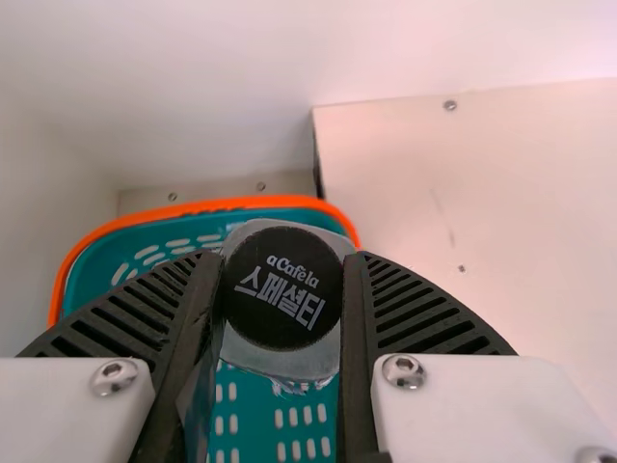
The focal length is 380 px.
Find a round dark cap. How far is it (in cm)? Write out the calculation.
Pixel: (283, 274)
Endpoints: (282, 227), (282, 349)
Apparent size = 349 − 227 = 122 px
Real size ≈ 3.6 cm
Distance = focal length × real size / apparent size = 380 × 3.6 / 122 = 11.2 cm
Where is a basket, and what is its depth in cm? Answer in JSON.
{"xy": [260, 423], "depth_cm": 46.0}
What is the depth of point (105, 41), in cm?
34.8
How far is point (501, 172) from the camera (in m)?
0.428
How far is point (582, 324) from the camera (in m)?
0.365
